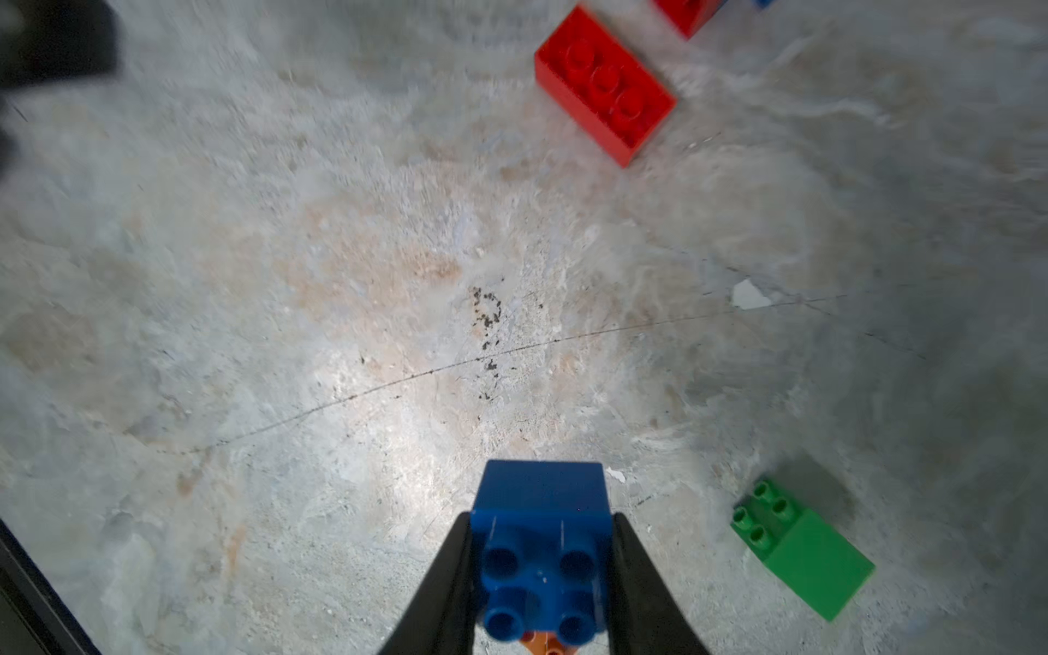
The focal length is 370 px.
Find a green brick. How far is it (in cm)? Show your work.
Pixel: (787, 535)
Edges: (775, 574), (822, 520)
Size in pixels = sqrt((822 - 775)^2 + (574 - 520)^2) = 72 px
Actual size: about 3.1 cm
Depth = focal length * actual size / size in pixels = 370 * 3.1 / 72 = 15.9 cm
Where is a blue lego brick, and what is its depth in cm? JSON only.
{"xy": [540, 519], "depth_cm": 8.1}
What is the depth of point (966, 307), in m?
0.190
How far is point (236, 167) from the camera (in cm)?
19.8
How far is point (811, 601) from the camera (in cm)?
16.2
